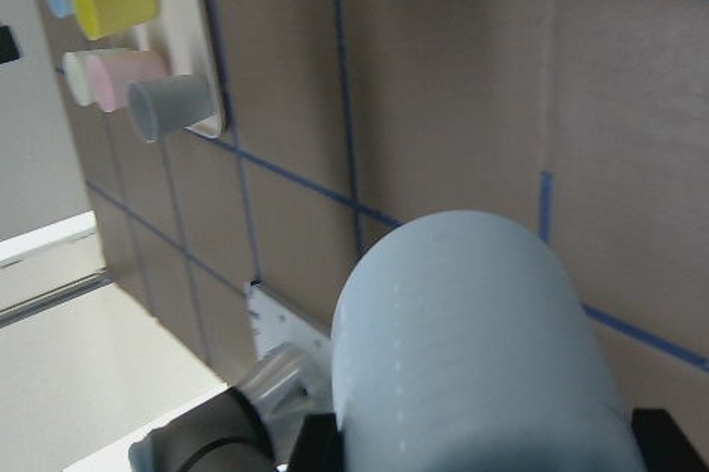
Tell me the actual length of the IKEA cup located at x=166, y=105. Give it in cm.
Around 9.5 cm
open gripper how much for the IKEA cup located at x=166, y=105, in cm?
Around 6.2 cm
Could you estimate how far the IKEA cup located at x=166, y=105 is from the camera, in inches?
Around 32.5 in
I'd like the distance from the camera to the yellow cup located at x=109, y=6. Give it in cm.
Around 83.1 cm
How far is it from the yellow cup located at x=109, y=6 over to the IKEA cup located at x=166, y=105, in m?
Around 0.139 m
